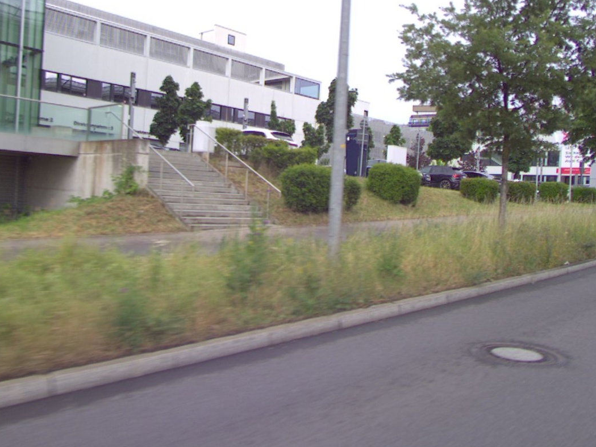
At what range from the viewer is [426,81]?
40.5ft

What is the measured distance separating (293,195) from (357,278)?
31.0 feet

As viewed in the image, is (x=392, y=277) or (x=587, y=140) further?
(x=587, y=140)

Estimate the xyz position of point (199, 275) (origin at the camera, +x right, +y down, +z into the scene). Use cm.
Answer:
(-118, 60, 667)

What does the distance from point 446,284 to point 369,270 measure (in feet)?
4.19

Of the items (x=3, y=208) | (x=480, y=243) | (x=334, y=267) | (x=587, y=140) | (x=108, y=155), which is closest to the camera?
(x=334, y=267)

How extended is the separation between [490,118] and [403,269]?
5763 mm

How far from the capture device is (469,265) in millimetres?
9735

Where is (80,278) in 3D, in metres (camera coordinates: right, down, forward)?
(-2.25, 0.55, 5.71)

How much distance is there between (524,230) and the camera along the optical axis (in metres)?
12.8

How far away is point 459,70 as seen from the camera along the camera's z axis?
39.3 feet

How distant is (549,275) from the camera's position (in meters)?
10.8

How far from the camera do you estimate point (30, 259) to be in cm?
691

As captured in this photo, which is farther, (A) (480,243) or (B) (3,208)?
(B) (3,208)

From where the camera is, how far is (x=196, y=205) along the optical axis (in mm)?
14821

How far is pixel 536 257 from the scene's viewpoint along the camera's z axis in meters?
11.2

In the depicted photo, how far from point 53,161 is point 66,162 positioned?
3.11ft

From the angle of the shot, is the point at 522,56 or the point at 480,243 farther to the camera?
the point at 522,56

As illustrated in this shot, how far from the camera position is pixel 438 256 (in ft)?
31.2

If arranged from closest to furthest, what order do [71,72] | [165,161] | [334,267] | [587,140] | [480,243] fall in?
[334,267]
[480,243]
[165,161]
[587,140]
[71,72]

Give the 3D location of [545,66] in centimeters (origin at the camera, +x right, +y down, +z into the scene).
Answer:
(560, -346, 1324)

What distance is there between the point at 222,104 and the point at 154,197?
4415cm

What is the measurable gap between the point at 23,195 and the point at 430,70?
14250 mm
